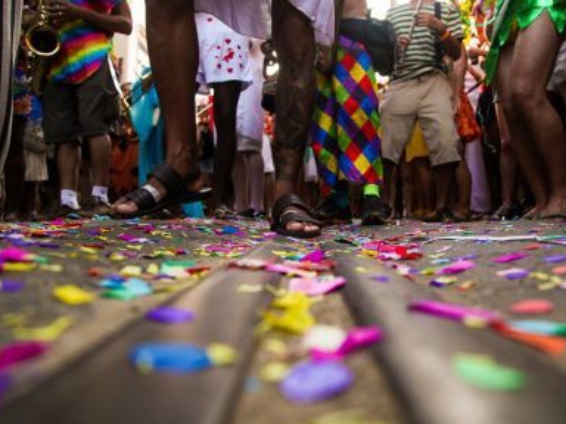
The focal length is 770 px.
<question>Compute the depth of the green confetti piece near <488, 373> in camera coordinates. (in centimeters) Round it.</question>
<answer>26 centimeters</answer>
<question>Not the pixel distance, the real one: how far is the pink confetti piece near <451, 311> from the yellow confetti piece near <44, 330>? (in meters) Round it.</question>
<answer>0.17 meters</answer>
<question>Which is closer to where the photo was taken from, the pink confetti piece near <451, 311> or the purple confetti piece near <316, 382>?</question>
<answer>the purple confetti piece</answer>
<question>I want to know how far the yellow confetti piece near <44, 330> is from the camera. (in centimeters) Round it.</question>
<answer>31 centimeters</answer>
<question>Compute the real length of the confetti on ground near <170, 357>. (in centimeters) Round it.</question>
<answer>3 centimeters</answer>
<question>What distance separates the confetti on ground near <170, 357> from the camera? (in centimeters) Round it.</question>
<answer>27 centimeters</answer>
